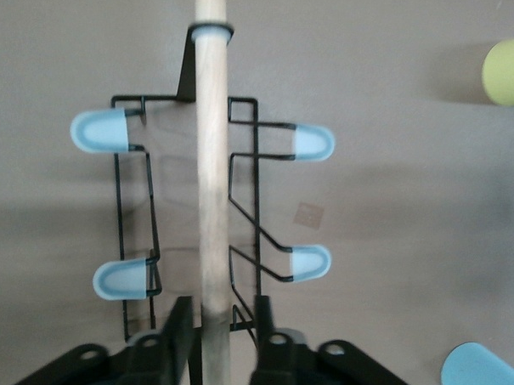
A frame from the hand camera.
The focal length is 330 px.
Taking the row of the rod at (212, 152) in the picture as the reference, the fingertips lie below it.
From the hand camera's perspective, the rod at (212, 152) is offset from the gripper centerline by 3 inches up.
